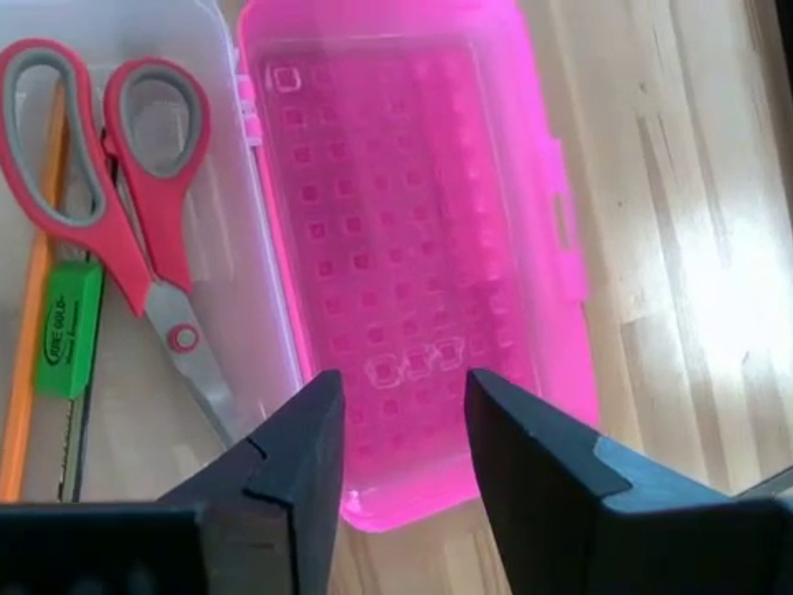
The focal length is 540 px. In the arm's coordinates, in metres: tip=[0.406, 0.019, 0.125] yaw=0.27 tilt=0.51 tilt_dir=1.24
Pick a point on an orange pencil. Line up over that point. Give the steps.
Orange pencil: at (35, 314)
Where the gripper would land: (308, 364)
Gap right in the image ≈ -0.097 m
Gap up in the image ≈ 0.017 m
Image right, in the arm's axes = (cos(yaw), sin(yaw)) = (cos(0.27), sin(0.27)) = (0.964, 0.267)
Image up, in the arm's axes = (-sin(yaw), cos(yaw)) = (-0.267, 0.964)
Move = gap right · image right + gap up · image up = -0.097 · (0.964, 0.267) + 0.017 · (-0.267, 0.964) = (-0.098, -0.010) m
Goal = tip + move = (0.406, 0.019) + (-0.098, -0.010) = (0.308, 0.009) m
Distance to move = √((-0.098)² + (-0.010)²) = 0.099 m
Already lined up (within 0.02 m)? 0.099 ≥ 0.02, so no
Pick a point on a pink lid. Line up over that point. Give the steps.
Pink lid: at (413, 248)
Where the gripper would land: (308, 364)
Gap right in the image ≈ 0.058 m
Gap up in the image ≈ 0.051 m
Image right, in the arm's axes = (cos(yaw), sin(yaw)) = (cos(0.27), sin(0.27)) = (0.964, 0.267)
Image up, in the arm's axes = (-sin(yaw), cos(yaw)) = (-0.267, 0.964)
Move = gap right · image right + gap up · image up = 0.058 · (0.964, 0.267) + 0.051 · (-0.267, 0.964) = (0.042, 0.065) m
Goal = tip + move = (0.406, 0.019) + (0.042, 0.065) = (0.448, 0.084) m
Distance to move = √(0.042² + 0.065²) = 0.077 m
Already lined up (within 0.02 m)? 0.077 ≥ 0.02, so no
